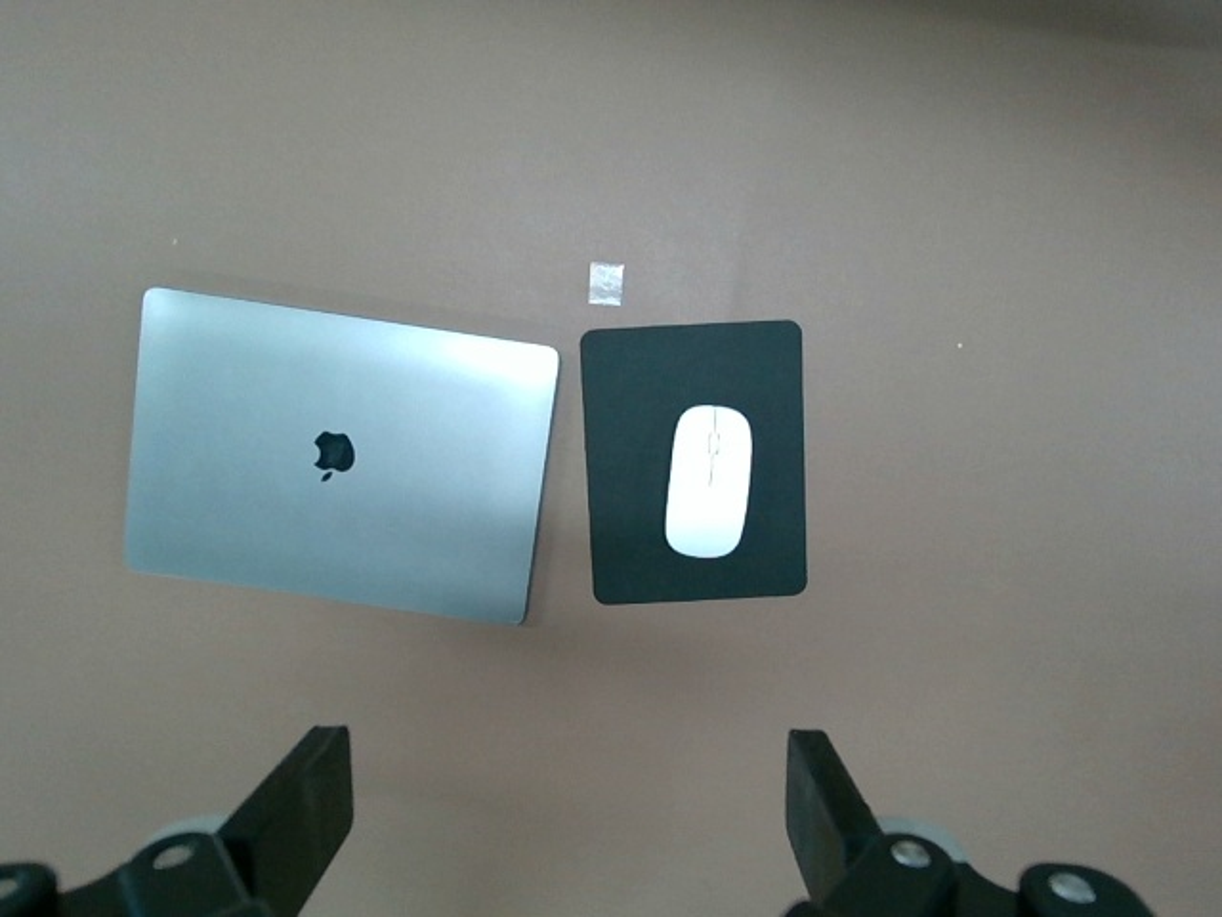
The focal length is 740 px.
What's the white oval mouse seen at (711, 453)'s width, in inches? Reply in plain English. The white oval mouse seen at (711, 453) is roughly 2.3 inches across.
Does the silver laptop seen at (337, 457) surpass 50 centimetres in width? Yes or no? No
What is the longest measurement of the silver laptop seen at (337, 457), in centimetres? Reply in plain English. The span of the silver laptop seen at (337, 457) along its longest direction is 30.3 centimetres.
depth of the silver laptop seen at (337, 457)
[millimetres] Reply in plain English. The camera sees the silver laptop seen at (337, 457) at a depth of 543 millimetres.
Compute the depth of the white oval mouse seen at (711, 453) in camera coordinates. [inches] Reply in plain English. The white oval mouse seen at (711, 453) is at a depth of 21.8 inches.
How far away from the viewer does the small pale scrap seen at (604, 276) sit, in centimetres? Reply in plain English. The small pale scrap seen at (604, 276) lies at roughly 53.9 centimetres from the camera.
